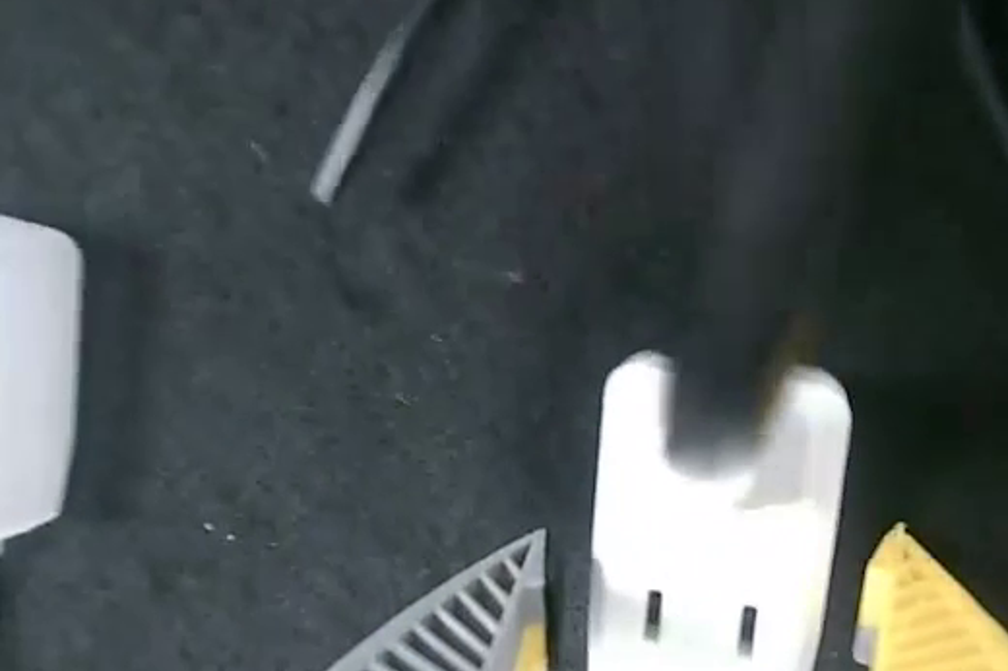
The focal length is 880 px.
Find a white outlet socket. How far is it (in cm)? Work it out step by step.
Position in the image: (708, 611)
Endpoints: (594, 558), (826, 580)
Size in the image = sqrt((826 - 594)**2 + (580 - 558)**2) = 233 px
Physical size ~ 2.9 cm
Depth = focal length * physical size / size in the image = 880 * 2.9 / 233 = 11.0 cm
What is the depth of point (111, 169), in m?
0.14
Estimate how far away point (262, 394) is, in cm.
14.3
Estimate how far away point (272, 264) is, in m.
0.14
